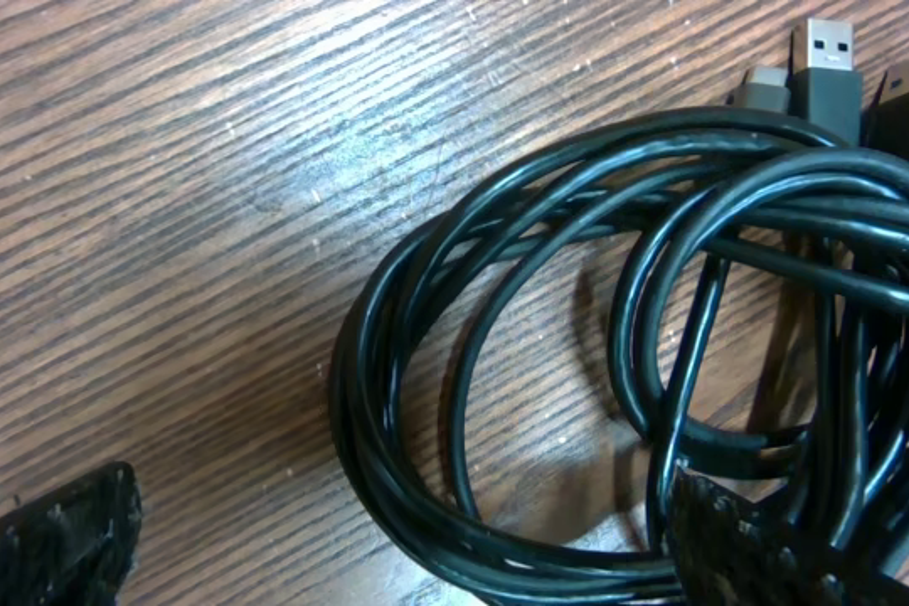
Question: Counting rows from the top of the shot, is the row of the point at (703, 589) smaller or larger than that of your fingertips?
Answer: larger

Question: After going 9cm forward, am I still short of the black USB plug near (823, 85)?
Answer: no

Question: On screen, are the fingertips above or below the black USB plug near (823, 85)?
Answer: below

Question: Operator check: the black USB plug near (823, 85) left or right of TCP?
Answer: right

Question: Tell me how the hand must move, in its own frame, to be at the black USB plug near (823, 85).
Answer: right 9.5cm / up 6.3cm / forward 6.3cm

